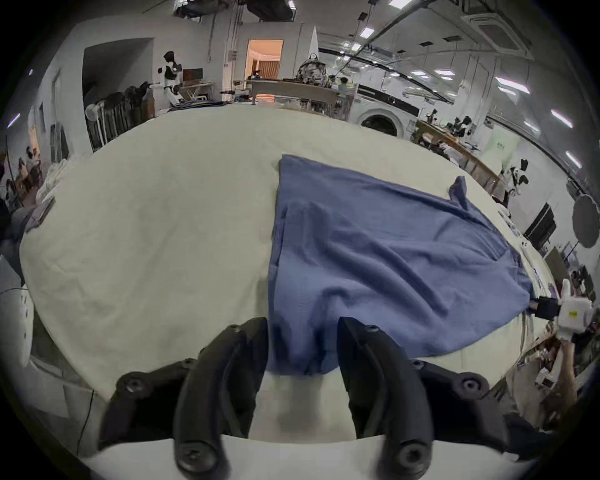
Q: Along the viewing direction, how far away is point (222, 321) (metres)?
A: 0.128 m
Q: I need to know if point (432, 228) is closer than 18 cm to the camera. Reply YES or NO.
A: NO
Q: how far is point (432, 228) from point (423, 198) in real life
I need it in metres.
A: 0.075 m
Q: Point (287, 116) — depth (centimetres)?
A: 61.0 cm
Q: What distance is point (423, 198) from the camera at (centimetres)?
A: 28.3 cm
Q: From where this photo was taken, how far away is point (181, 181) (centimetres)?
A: 22.5 cm
